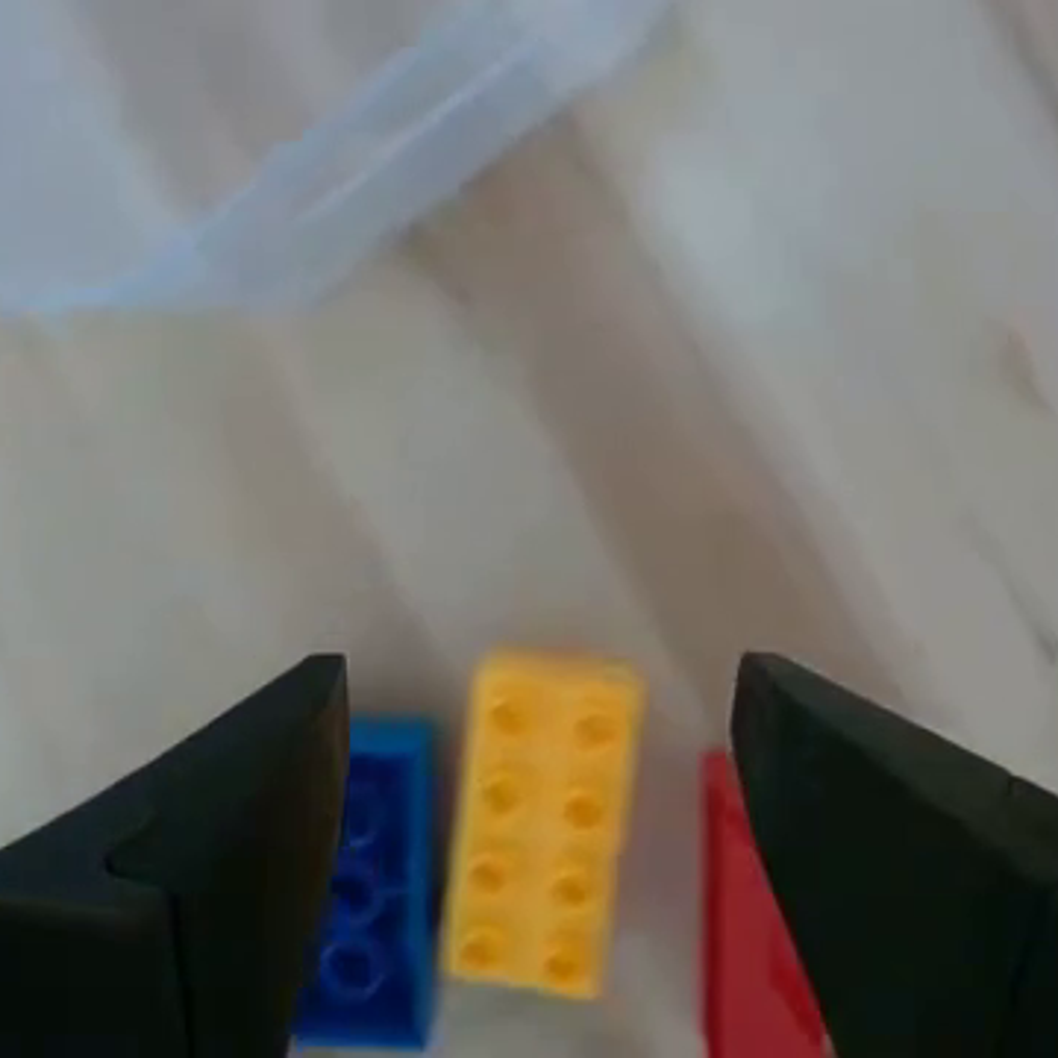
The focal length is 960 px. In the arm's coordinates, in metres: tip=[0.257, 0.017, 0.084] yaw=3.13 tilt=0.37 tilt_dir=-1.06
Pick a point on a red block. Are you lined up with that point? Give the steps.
Red block: at (753, 927)
Spot straight below the gripper: (590, 604)
Offset right in the image: about 0.033 m
Offset up in the image: about -0.063 m
Image right, in the arm's axes = (cos(yaw), sin(yaw)) = (cos(3.13), sin(3.13)) = (-1.000, 0.012)
Image up, in the arm's axes = (-sin(yaw), cos(yaw)) = (-0.012, -1.000)
Move = offset right * image right + offset up * image up = 0.033 * (-1.000, 0.012) + (-0.063) * (-0.012, -1.000) = (-0.032, 0.063) m
Goal = tip + move = (0.257, 0.017) + (-0.032, 0.063) = (0.225, 0.080) m
Length of the move = sqrt((-0.032)^2 + 0.063^2) = 0.071 m
Lined up (within 0.02 m)? 0.071 >= 0.02, so no
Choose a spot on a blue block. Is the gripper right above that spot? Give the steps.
Blue block: at (377, 883)
Spot straight below the gripper: (590, 604)
Offset right in the image: about -0.039 m
Offset up in the image: about -0.053 m
Image right, in the arm's axes = (cos(yaw), sin(yaw)) = (cos(3.13), sin(3.13)) = (-1.000, 0.012)
Image up, in the arm's axes = (-sin(yaw), cos(yaw)) = (-0.012, -1.000)
Move = offset right * image right + offset up * image up = -0.039 * (-1.000, 0.012) + (-0.053) * (-0.012, -1.000) = (0.040, 0.053) m
Goal = tip + move = (0.257, 0.017) + (0.040, 0.053) = (0.297, 0.070) m
Length of the move = sqrt(0.040^2 + 0.053^2) = 0.066 m
Lined up (within 0.02 m)? 0.066 >= 0.02, so no
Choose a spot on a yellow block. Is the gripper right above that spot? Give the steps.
Yellow block: at (539, 818)
Spot straight below the gripper: (590, 604)
Offset right in the image: about -0.009 m
Offset up in the image: about -0.040 m
Image right, in the arm's axes = (cos(yaw), sin(yaw)) = (cos(3.13), sin(3.13)) = (-1.000, 0.012)
Image up, in the arm's axes = (-sin(yaw), cos(yaw)) = (-0.012, -1.000)
Move = offset right * image right + offset up * image up = -0.009 * (-1.000, 0.012) + (-0.040) * (-0.012, -1.000) = (0.009, 0.040) m
Goal = tip + move = (0.257, 0.017) + (0.009, 0.040) = (0.266, 0.057) m
Length of the move = sqrt(0.009^2 + 0.040^2) = 0.041 m
Lined up (within 0.02 m)? 0.041 >= 0.02, so no
